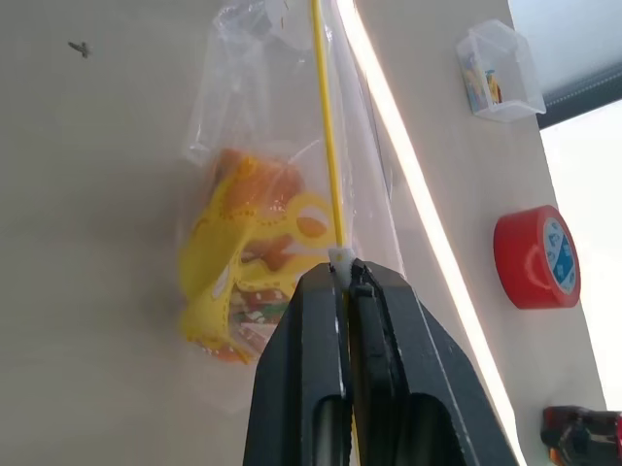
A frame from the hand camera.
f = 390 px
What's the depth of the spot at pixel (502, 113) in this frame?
approximately 44.8cm
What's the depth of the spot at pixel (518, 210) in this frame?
approximately 47.5cm
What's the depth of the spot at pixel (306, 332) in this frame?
approximately 6.7cm
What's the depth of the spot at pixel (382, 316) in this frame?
approximately 7.2cm
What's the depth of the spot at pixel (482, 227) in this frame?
approximately 41.3cm
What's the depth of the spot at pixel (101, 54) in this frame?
approximately 18.4cm
